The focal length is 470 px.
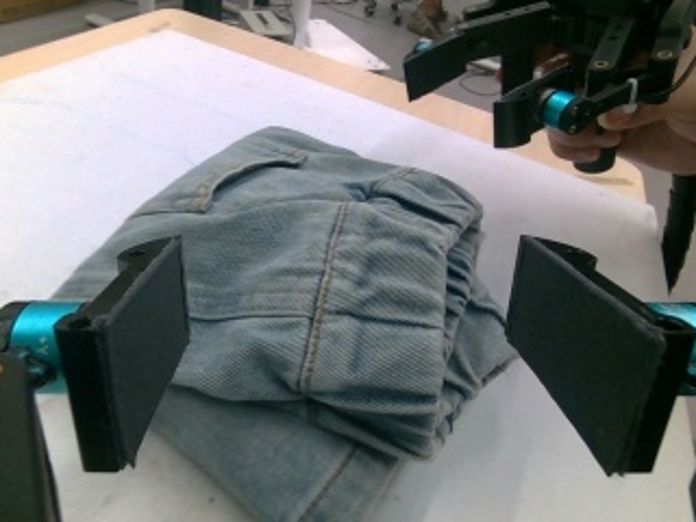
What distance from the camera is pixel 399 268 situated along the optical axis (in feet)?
0.57

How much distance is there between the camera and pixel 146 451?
17.8 cm

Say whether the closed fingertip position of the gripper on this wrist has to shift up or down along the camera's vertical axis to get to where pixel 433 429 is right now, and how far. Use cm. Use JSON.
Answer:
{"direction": "down", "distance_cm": 4.9}

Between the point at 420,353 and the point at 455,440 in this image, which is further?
the point at 455,440

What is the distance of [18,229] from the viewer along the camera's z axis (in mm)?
244

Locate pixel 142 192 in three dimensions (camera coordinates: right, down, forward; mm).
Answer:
(-130, -44, 289)

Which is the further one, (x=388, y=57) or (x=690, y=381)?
(x=388, y=57)

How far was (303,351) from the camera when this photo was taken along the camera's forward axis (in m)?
0.16

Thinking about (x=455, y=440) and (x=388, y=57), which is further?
(x=388, y=57)

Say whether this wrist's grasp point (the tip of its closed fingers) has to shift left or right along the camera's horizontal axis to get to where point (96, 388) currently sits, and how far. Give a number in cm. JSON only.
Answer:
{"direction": "left", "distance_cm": 3.6}

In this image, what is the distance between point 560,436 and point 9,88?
0.44 metres

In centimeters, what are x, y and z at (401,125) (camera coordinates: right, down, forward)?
(4.8, -12.4, 43.5)

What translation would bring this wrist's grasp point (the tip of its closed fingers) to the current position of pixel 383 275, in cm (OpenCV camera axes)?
(1.3, -0.2, 5.8)

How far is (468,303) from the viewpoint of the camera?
204mm

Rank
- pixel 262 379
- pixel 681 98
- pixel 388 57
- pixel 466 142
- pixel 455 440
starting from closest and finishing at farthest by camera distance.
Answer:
pixel 262 379 < pixel 455 440 < pixel 681 98 < pixel 466 142 < pixel 388 57

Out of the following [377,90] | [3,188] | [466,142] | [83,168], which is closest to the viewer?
[3,188]

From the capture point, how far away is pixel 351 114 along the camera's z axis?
0.43 meters

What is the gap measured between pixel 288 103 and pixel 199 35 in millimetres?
184

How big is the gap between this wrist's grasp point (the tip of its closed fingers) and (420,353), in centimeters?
5.8

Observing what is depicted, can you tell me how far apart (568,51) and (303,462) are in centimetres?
24.7

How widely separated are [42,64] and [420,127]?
340 millimetres

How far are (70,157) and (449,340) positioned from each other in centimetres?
27.1

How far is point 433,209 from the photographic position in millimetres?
216

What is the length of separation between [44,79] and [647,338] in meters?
0.44

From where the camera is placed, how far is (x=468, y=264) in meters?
0.21

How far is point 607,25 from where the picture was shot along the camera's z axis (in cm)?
23.1

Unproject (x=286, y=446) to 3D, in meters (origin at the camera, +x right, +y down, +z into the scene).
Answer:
(-0.022, 0.065, 0.162)
